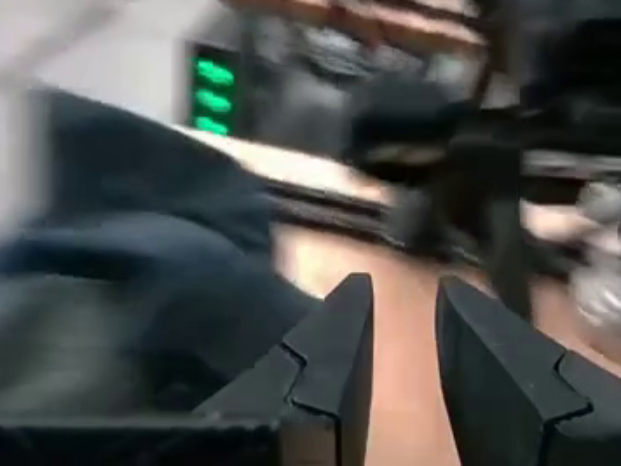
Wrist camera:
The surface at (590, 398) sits 60 millimeters from the camera.
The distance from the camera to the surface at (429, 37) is 1610 millimeters.
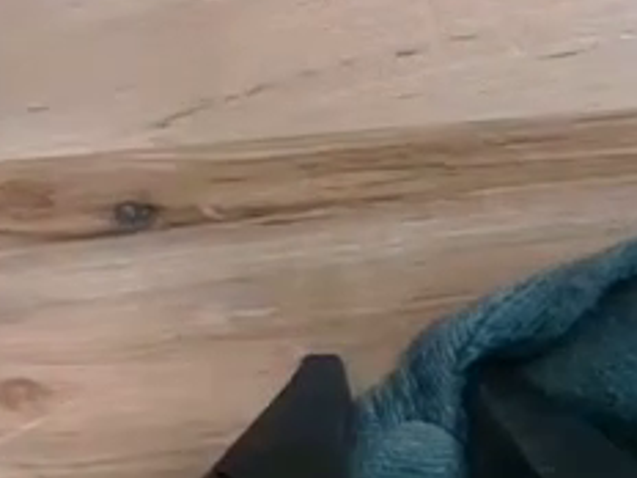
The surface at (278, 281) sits 84 millimeters from the camera.
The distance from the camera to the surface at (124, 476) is 98 millimeters.
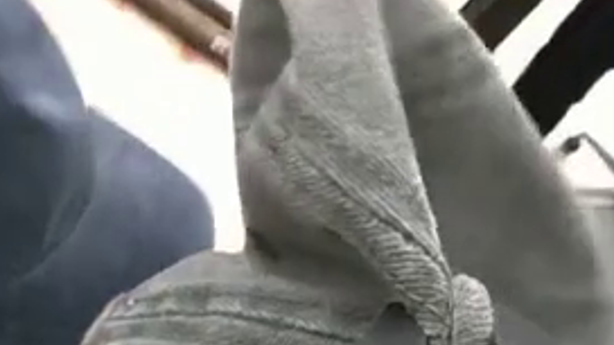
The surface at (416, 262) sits 105 millimeters from the camera.
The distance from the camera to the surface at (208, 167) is 695 millimeters.
